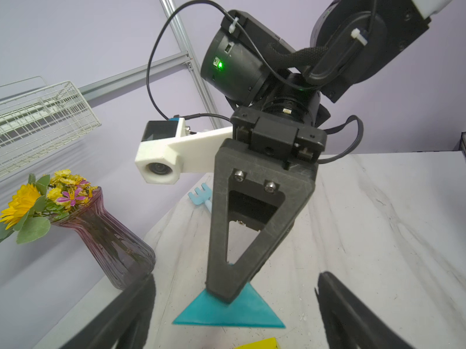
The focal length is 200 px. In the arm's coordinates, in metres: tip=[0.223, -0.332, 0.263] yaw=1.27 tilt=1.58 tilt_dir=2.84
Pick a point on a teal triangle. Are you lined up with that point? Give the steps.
Teal triangle: at (236, 314)
Where the gripper would land if lowered vertically: (250, 306)
Gap right in the image ≈ -0.008 m
Gap up in the image ≈ -0.002 m
Image right, in the arm's axes = (cos(yaw), sin(yaw)) = (cos(1.27), sin(1.27)) = (0.296, 0.955)
Image up, in the arm's axes = (-sin(yaw), cos(yaw)) = (-0.955, 0.296)
Move = gap right × image right + gap up × image up = -0.008 × (0.296, 0.955) + (-0.002) × (-0.955, 0.296) = (0.000, -0.008) m
Goal = tip + move = (0.223, -0.332) + (0.000, -0.008) = (0.223, -0.340) m
Length of the move = √(0.000² + (-0.008)²) = 0.008 m
Lined up (within 0.02 m)? 0.008 < 0.02, so yes
